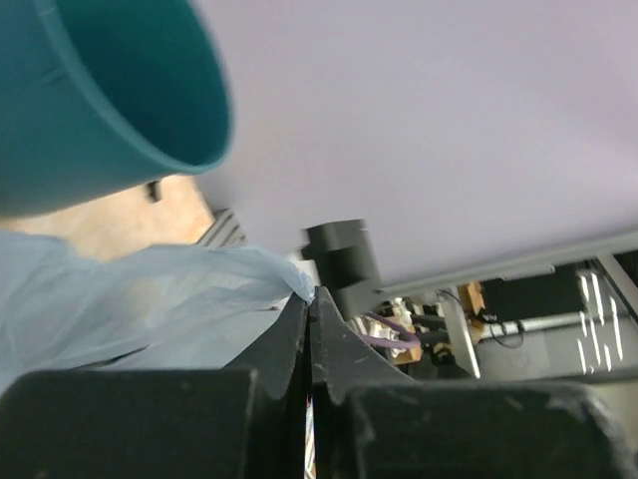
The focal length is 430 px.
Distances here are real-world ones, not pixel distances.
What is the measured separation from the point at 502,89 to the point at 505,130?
7.3cm

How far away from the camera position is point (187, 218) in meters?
0.83

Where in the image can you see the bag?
(32, 300)

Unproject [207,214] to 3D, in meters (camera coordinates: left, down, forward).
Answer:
(0.232, -0.053, 0.896)

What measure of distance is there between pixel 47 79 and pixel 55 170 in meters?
0.09

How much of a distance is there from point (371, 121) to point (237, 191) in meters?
0.33

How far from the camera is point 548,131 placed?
76.8cm

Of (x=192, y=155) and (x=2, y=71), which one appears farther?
(x=192, y=155)

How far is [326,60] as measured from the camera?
0.78 meters

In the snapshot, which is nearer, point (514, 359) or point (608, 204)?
point (608, 204)

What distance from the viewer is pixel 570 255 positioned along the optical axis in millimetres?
855

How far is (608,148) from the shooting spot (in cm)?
76.5

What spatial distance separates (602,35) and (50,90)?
779 millimetres

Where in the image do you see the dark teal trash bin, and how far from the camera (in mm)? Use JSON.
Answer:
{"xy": [81, 100], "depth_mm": 307}

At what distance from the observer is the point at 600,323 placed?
4488 mm

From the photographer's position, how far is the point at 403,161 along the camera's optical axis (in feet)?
2.77

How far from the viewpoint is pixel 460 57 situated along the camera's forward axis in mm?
736

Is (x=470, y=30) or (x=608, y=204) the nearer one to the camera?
(x=470, y=30)

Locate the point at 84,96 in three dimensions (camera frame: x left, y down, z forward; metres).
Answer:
(0.167, -0.102, 0.301)
